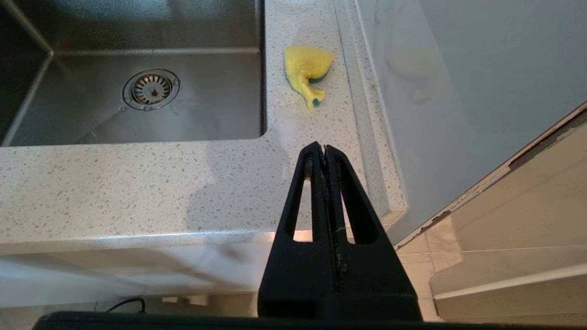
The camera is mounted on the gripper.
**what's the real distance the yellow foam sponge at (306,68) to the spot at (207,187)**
177 millimeters

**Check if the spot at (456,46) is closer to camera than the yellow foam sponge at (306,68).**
Yes

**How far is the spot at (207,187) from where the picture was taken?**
296 millimeters

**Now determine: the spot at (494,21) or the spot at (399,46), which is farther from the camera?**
The spot at (399,46)

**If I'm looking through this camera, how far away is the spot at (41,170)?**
293 millimeters

